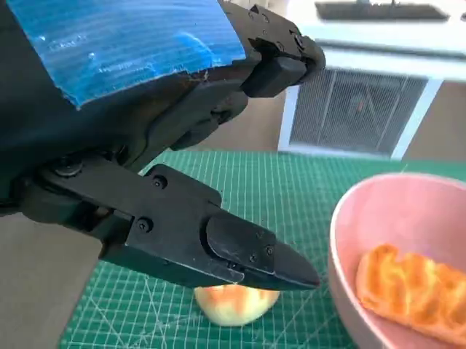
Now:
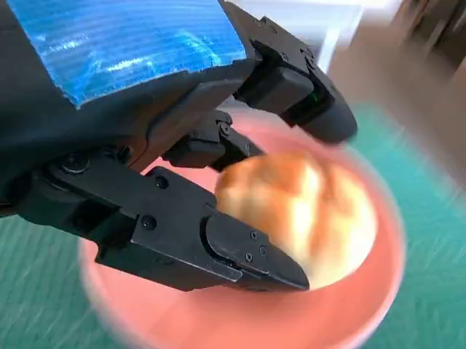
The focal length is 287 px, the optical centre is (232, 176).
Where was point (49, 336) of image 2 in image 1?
[252, 339]
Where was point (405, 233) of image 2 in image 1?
out of view
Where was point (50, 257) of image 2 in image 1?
hidden
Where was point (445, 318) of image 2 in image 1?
out of view
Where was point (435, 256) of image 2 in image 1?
out of view
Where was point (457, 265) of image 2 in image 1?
out of view
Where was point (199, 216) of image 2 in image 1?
on the gripper
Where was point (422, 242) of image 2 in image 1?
out of view
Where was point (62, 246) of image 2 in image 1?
hidden
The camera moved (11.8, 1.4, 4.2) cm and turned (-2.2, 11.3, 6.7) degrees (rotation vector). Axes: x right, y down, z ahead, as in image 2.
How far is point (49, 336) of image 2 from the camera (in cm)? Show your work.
Same point in image 1: (252, 339)
Lens distortion: small
Corrected for the turn = (252, 339) rotated by (2.2, -11.3, -6.7) degrees = (213, 325)
Shift in x = 213 - 49 = 164 px
Pixels from centre = 213 - 232 = -19 px
Depth = (focal length * move right - pixels from centre * move ahead) / shift = (287 * 11.8 - (-19) * 4.2) / 164 = (3386.6 - (-79.8)) / 164 = 3466.4 / 164 = 21.1 cm
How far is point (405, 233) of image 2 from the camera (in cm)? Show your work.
Same point in image 1: out of view, so can't triangulate
Estimated depth: about 29.6 cm
